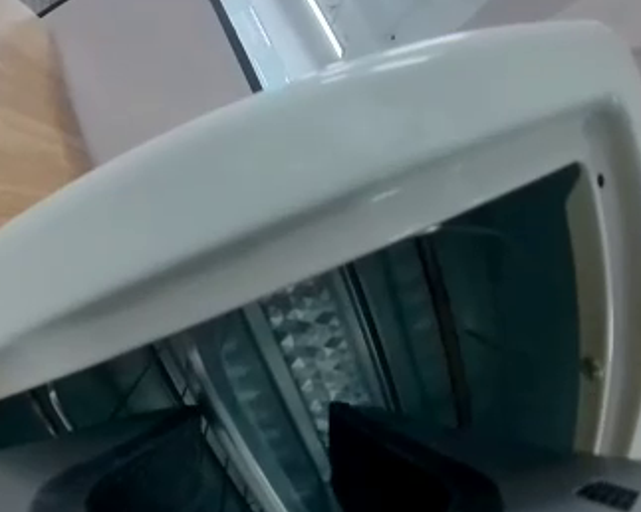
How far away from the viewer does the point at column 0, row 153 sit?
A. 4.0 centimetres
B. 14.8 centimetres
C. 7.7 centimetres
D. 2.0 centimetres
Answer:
B. 14.8 centimetres
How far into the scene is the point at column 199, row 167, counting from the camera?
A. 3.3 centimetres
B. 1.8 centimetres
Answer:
A. 3.3 centimetres
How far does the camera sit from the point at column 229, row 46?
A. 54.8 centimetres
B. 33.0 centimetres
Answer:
B. 33.0 centimetres
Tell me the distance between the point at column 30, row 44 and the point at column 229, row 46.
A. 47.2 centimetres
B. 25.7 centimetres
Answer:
B. 25.7 centimetres
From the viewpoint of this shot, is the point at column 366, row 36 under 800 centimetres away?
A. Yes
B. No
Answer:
A. Yes
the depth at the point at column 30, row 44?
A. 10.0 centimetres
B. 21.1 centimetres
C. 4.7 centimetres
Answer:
B. 21.1 centimetres
